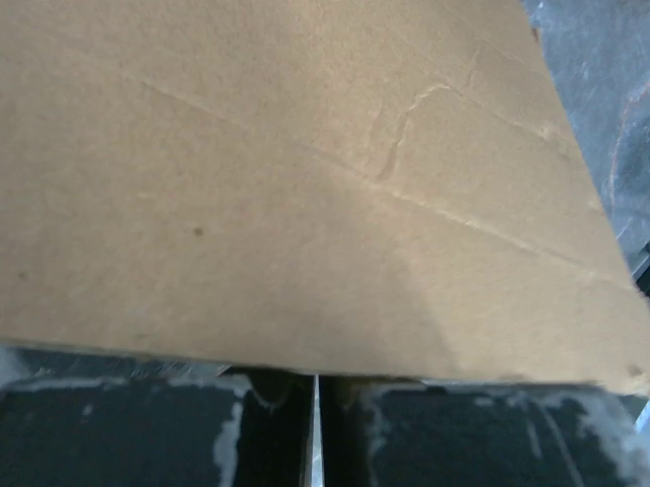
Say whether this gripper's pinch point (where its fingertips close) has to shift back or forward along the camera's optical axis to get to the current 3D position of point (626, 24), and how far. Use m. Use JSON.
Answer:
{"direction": "forward", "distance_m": 0.158}

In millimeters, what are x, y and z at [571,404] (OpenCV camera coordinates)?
(18, 12, 32)

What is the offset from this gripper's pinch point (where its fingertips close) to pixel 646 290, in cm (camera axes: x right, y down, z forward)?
(25.0, 1.7, 18.6)

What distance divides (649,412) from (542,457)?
1.429 feet

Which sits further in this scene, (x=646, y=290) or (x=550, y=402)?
(x=646, y=290)

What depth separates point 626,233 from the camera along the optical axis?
1.058 feet

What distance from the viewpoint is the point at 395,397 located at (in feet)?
0.108

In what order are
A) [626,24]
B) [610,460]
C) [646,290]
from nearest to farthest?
[610,460], [626,24], [646,290]

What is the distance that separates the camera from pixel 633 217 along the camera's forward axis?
0.330m

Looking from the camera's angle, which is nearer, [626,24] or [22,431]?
[22,431]

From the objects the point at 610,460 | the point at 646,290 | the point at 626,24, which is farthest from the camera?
the point at 646,290

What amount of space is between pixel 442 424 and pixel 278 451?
0.082ft

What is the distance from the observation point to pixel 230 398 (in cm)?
3.3

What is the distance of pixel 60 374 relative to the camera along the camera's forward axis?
11.3 centimetres

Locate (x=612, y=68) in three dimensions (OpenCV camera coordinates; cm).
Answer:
(19.6, -11.9, 29.8)

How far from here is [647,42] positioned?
33.0 cm

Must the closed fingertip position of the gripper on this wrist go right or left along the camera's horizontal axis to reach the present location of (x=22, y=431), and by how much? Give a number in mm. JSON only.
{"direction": "left", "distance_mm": 19}

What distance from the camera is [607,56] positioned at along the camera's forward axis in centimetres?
29.3

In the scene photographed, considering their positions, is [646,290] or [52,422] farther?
[646,290]

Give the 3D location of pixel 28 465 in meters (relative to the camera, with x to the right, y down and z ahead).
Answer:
(-0.020, 0.015, 0.030)

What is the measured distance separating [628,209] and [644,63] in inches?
4.42

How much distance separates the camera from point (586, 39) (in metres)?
0.274

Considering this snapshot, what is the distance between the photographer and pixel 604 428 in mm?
31

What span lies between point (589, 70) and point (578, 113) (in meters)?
0.031

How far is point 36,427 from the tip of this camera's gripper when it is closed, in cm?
11.9
